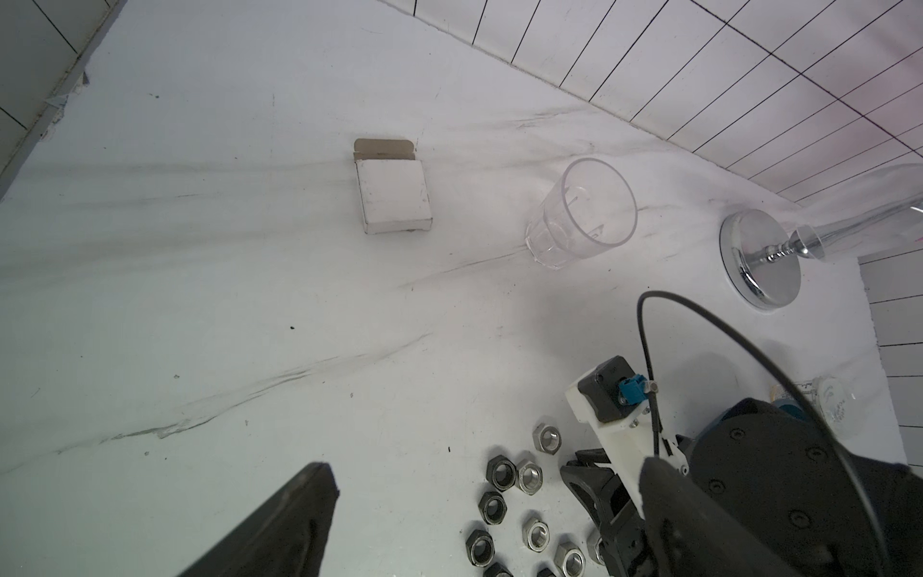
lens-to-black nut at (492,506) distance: 28 cm.
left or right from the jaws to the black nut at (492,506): Right.
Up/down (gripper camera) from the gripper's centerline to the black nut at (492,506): Down.
